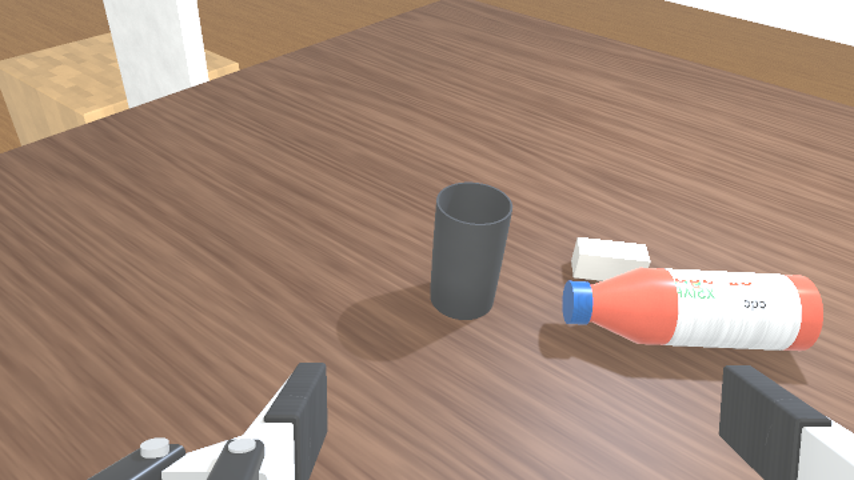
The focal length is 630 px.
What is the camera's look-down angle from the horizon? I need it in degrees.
around 37°
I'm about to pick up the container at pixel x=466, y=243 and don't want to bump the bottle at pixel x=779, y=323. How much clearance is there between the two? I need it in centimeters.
around 4.7 cm
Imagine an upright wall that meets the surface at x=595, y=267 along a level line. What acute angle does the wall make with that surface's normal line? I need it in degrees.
around 90°
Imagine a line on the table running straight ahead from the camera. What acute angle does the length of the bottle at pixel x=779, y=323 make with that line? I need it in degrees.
around 87°
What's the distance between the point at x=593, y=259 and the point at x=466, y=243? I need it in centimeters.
around 12.9 cm
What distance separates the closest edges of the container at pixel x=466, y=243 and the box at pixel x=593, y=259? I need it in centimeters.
around 7.0 cm
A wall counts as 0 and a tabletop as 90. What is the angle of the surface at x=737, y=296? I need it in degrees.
around 62°
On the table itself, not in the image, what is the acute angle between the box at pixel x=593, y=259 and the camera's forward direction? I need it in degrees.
around 87°
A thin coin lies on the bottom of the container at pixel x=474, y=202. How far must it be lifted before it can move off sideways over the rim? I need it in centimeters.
around 8.4 cm
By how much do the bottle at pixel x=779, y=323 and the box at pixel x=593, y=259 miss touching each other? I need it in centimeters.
around 2.6 cm
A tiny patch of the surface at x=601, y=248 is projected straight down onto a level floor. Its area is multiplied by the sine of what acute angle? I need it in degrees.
around 89°
